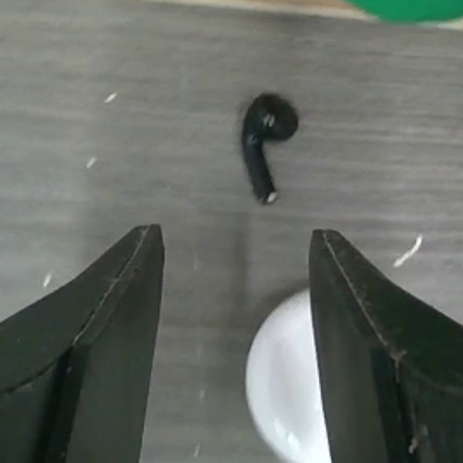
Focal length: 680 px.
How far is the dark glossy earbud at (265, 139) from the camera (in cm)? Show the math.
True size ~ 2.9 cm
Edge pixels: (251, 185), (279, 95)
Size in the image = sqrt((279 - 251)**2 + (185 - 95)**2) = 94 px
Depth = focal length * true size / size in the image = 680 * 2.9 / 94 = 21.0 cm
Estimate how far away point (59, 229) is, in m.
0.20
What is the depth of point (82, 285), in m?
0.11
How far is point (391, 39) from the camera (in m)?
0.22
